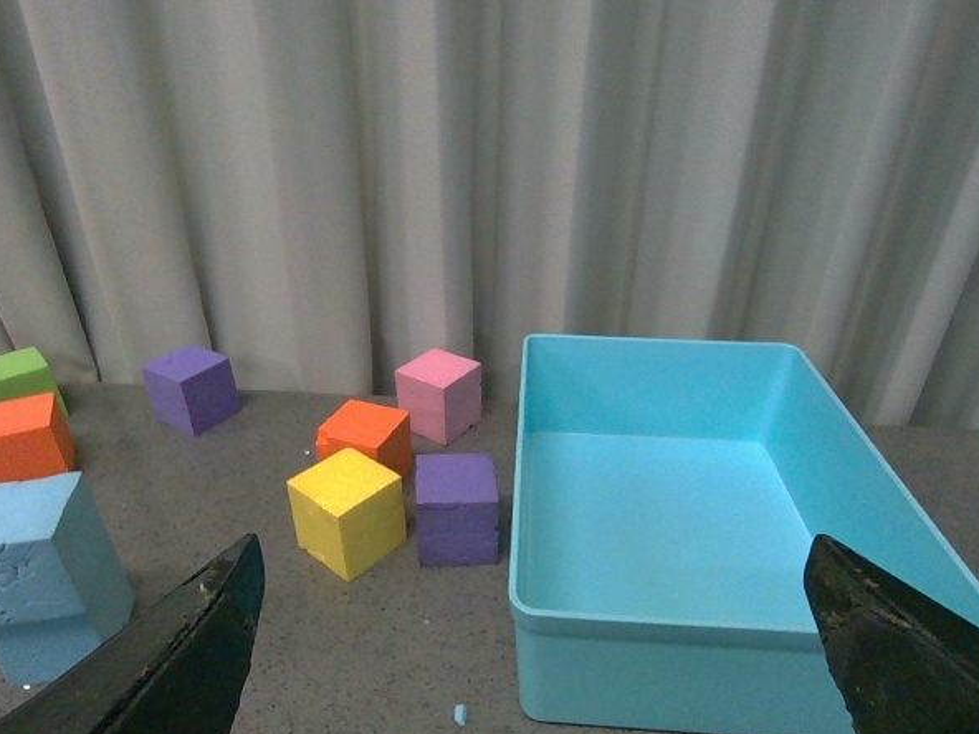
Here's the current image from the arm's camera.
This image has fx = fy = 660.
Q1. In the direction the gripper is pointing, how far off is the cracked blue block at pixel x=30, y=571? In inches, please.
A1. Estimated 7.3 inches.

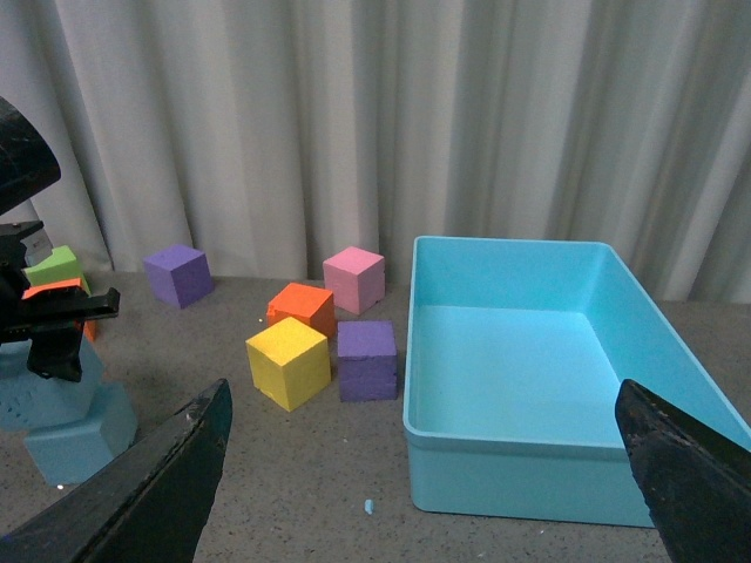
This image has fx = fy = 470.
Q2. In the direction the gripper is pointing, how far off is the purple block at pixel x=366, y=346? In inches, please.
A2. Estimated 11.7 inches.

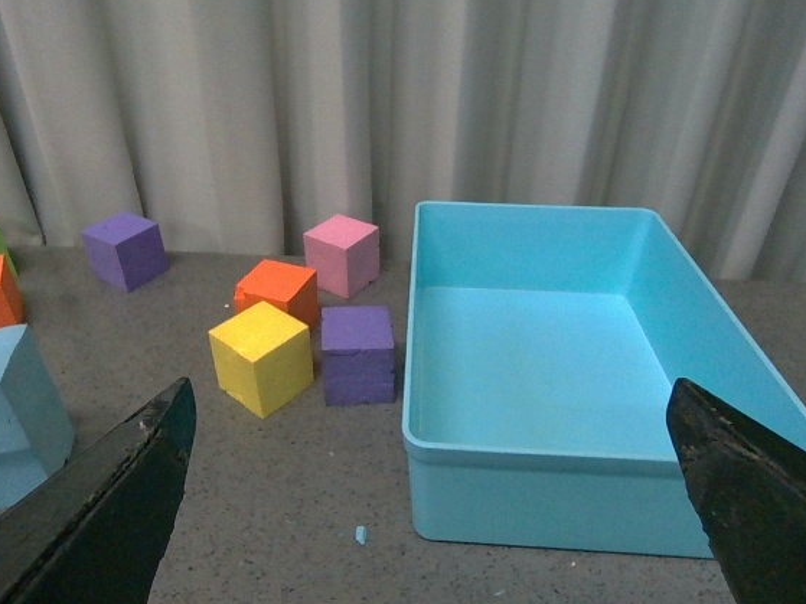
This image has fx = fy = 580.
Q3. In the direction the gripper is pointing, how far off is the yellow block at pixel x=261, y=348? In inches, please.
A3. Estimated 11.1 inches.

